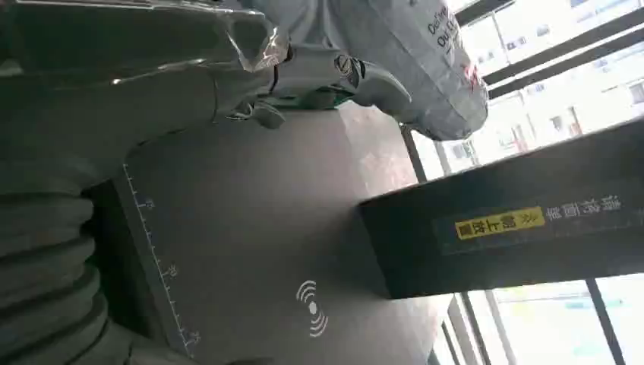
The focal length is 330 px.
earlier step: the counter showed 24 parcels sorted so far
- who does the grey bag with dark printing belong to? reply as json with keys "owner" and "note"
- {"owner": null, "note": "can't tell who owns it from the photo"}
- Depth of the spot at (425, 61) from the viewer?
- ~8.0 in
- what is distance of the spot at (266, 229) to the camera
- ~12.1 in
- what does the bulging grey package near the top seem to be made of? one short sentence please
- it looks like soft, flexible plastic.
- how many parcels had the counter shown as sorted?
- 24 parcels
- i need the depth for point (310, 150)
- ~16.4 in
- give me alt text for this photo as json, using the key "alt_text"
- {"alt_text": "wrist camera view of a dark gripper beside a grey plastic package, above a dark surface with ruler marks, with bright windows behind"}
